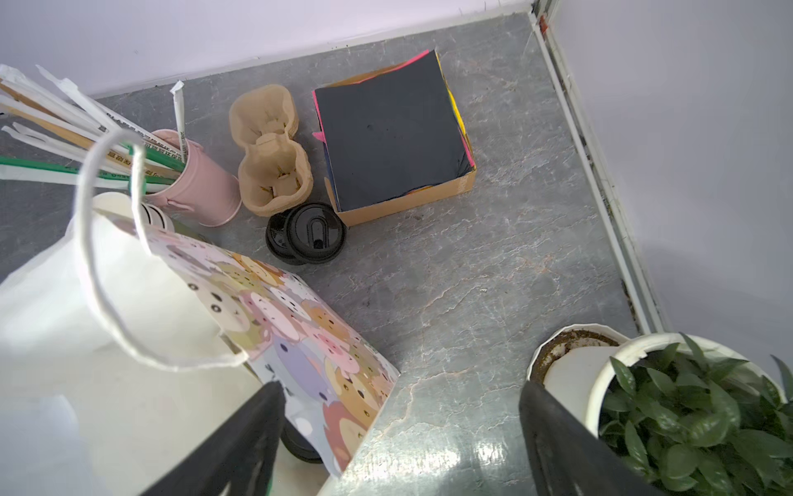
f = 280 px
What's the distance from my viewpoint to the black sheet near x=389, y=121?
About 42.3cm.

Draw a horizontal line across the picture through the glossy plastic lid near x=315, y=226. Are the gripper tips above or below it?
The gripper tips appear below the glossy plastic lid near x=315, y=226 in the picture.

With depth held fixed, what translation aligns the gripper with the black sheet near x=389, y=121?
Slide 1.7cm left and 5.1cm up.

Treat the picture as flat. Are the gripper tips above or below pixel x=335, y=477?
The gripper tips appear above pixel x=335, y=477 in the picture.

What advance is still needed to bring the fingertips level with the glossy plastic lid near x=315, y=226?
It's 30.6cm.

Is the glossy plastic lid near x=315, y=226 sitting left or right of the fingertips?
Left for the glossy plastic lid near x=315, y=226.

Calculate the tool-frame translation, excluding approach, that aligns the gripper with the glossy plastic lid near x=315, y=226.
Go 12.3cm left and 7.4cm down.

